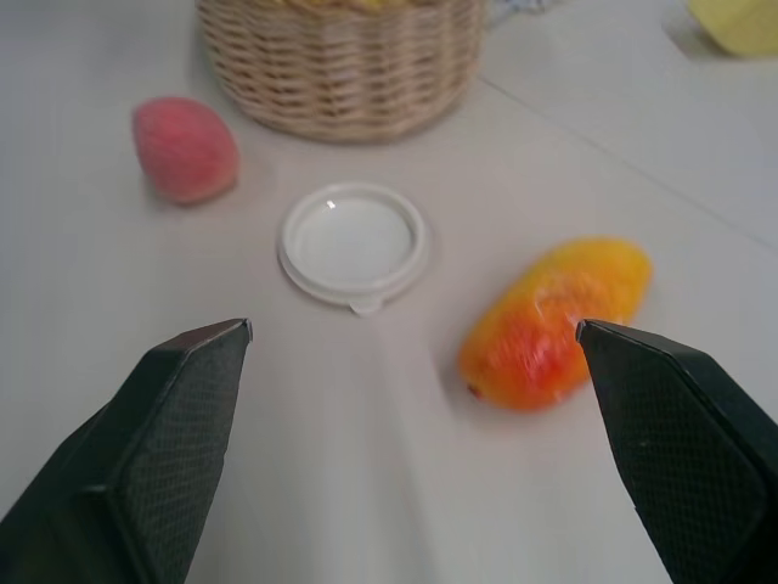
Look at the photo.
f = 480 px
If this photo were rotated 180 degrees, would the mango end up to the right or left of the white lid?
A: left B: right
-> A
If a pan meant to centre the mango went the wrong way, which edge of the view would the mango drift toward, left or right?
A: right B: left
-> A
